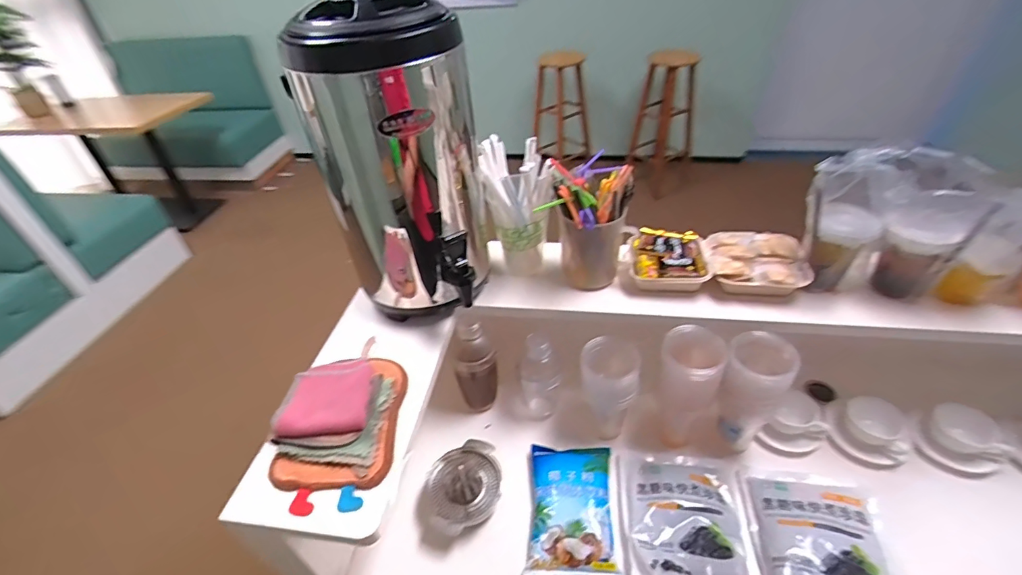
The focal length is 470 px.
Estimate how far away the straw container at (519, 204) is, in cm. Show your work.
Endpoints: (496, 134), (525, 275)
True size: about 25.9 cm
Size in the image = sqrt((525 - 496)^2 + (275 - 134)^2) = 144 px
Depth = focal length * true size / size in the image = 470 * 25.9 / 144 = 84.5 cm
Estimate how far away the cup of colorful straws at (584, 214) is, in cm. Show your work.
Endpoints: (594, 154), (600, 289)
True size: about 23.2 cm
Size in the image = sqrt((600 - 594)^2 + (289 - 154)^2) = 135 px
Depth = focal length * true size / size in the image = 470 * 23.2 / 135 = 80.8 cm
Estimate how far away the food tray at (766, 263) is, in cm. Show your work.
Endpoints: (708, 264), (810, 266)
True size: about 17.8 cm
Size in the image = sqrt((810 - 708)^2 + (266 - 264)^2) = 102 px
Depth = focal length * true size / size in the image = 470 * 17.8 / 102 = 82.0 cm
